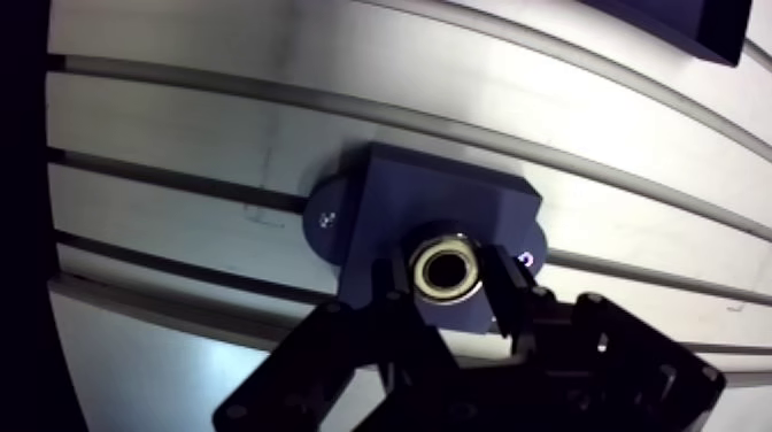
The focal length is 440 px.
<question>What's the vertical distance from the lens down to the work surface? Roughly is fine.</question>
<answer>approx. 19 cm</answer>
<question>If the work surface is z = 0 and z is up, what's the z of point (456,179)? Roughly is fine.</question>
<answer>approx. 2 cm</answer>
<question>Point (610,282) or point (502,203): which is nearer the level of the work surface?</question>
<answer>point (610,282)</answer>
